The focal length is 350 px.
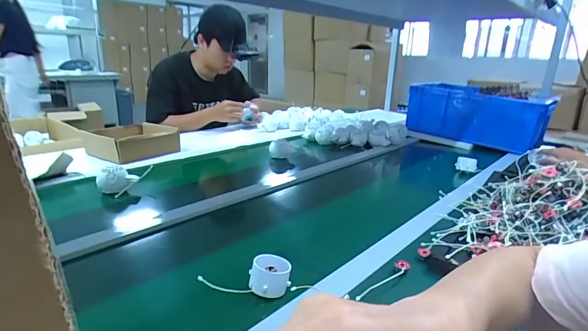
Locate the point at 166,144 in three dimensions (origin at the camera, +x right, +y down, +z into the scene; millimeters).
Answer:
(-405, -67, 1121)

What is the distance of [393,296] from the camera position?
0.468 metres

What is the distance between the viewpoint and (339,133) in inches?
51.75

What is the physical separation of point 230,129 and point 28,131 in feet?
2.760

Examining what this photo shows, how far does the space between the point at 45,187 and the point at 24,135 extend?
2.960ft

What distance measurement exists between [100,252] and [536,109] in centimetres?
136.7

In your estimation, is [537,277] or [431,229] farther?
[431,229]

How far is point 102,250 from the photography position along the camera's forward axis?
1.830 ft

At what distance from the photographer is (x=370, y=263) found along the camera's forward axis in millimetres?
539

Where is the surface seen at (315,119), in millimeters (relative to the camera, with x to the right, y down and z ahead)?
(90, -196, 1490)

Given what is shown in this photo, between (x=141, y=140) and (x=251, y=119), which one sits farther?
(x=251, y=119)

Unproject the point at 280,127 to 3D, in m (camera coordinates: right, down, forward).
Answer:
(-0.057, -0.166, 1.523)

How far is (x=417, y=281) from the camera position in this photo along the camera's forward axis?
0.492 metres

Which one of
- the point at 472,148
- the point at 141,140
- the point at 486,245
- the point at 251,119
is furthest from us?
the point at 251,119

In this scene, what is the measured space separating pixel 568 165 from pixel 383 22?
122.9cm

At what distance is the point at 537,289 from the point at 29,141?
5.832 feet

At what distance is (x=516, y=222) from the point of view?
592 millimetres

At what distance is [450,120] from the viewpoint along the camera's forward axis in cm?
137.9

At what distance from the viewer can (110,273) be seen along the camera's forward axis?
0.565 m

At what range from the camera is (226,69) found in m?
1.512

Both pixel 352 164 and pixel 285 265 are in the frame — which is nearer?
pixel 285 265

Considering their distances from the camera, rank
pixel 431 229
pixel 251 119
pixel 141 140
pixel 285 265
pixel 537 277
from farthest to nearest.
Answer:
pixel 251 119 → pixel 141 140 → pixel 431 229 → pixel 285 265 → pixel 537 277

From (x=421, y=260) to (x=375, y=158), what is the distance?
667 millimetres
